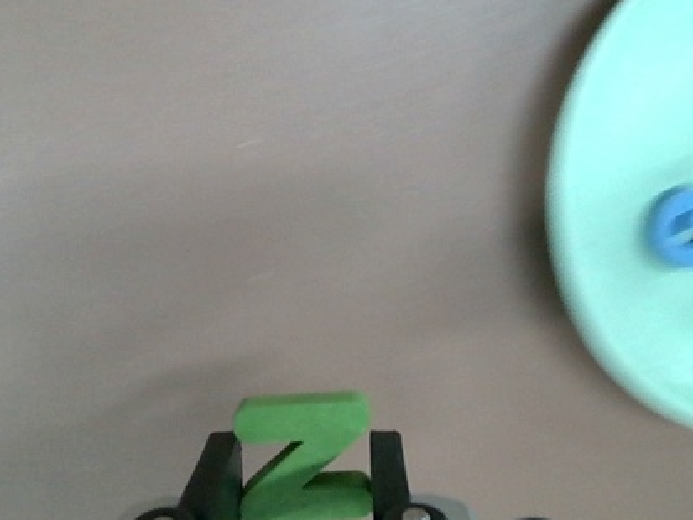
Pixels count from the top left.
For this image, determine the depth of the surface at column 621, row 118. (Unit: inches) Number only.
9.3

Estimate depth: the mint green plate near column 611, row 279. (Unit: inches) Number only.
9.8

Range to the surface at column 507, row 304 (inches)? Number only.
10.0

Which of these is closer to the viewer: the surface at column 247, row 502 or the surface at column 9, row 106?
surface at column 247, row 502

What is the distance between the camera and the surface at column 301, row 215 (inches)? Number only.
9.4

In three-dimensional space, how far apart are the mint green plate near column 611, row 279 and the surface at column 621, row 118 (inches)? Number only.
2.4

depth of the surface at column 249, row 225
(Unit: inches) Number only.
9.4

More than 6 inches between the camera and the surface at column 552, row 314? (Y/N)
Y

